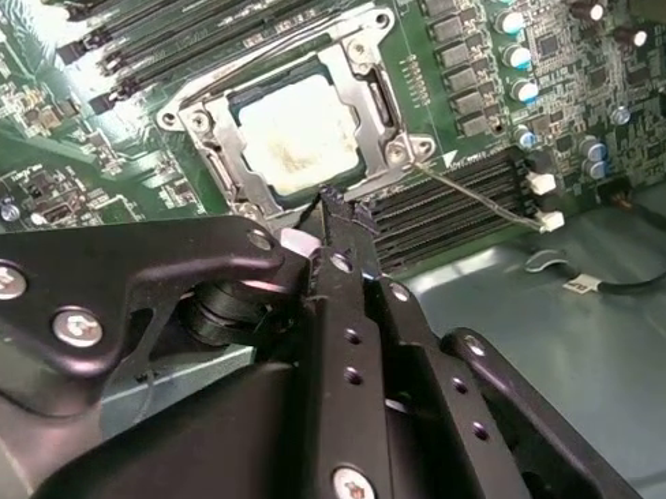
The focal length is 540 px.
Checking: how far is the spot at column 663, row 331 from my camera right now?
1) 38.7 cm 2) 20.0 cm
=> 2)
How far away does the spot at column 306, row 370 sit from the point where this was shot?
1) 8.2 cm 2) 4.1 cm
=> 1)
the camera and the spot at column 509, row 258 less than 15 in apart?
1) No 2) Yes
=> 2)
